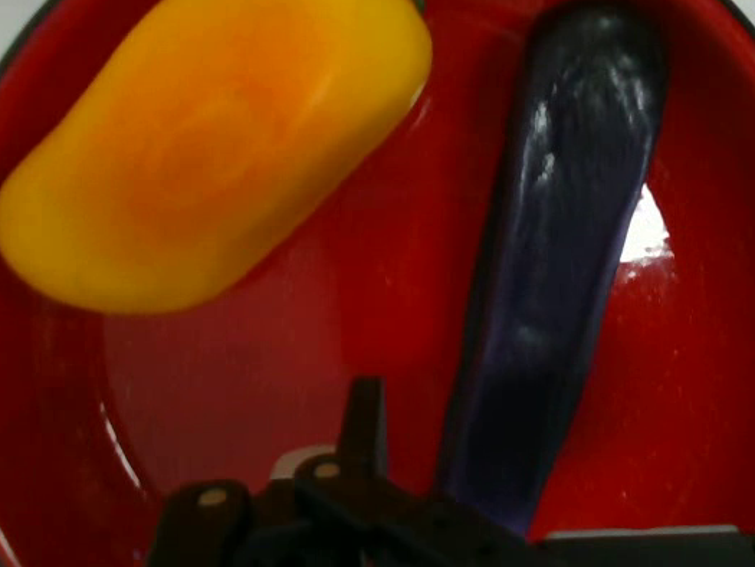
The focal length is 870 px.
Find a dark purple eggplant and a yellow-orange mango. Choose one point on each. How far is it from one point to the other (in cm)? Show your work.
Dark purple eggplant: at (570, 209), depth ≈ 21.7 cm
Yellow-orange mango: at (210, 123), depth ≈ 20.1 cm
Difference across the image ≈ 8.7 cm
Depth difference = 21.7 − 20.1 = 1.6 cm
Total distance = √(difference across the image² + depth difference²) = √(8.7² + 1.6²) = 8.8 cm
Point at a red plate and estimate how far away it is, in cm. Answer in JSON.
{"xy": [735, 311], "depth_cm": 25.0}
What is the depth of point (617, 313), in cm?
25.6
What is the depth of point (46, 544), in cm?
24.1
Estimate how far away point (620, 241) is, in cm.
21.9
